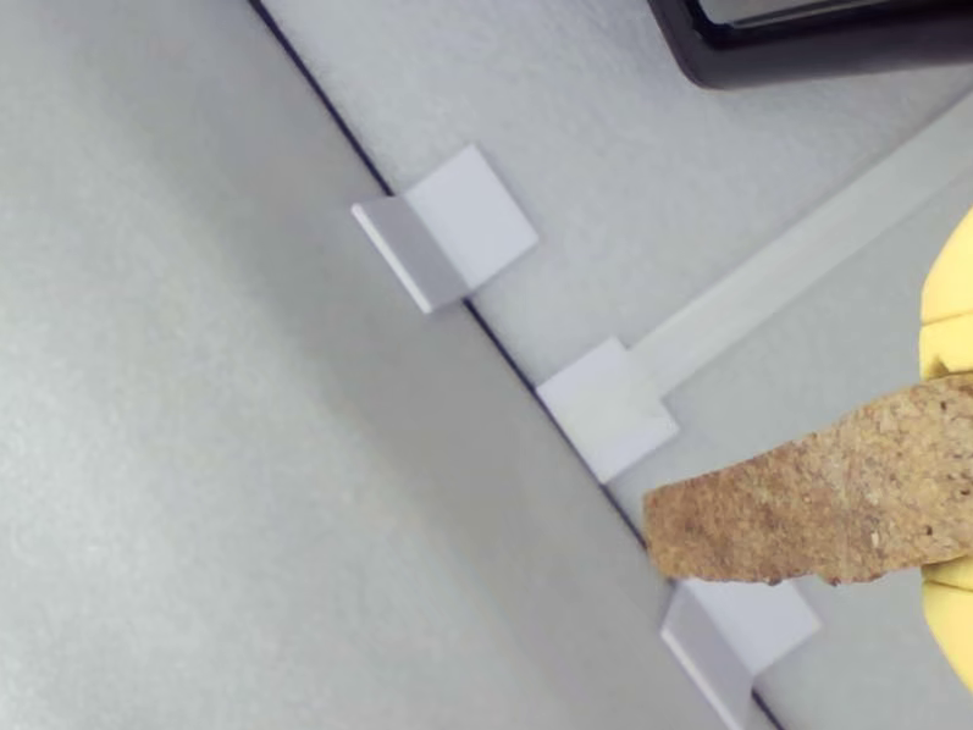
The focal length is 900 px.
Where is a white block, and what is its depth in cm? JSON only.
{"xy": [598, 394], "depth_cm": 54.5}
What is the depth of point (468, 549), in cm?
45.3
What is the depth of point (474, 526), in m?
0.46
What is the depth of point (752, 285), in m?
0.55
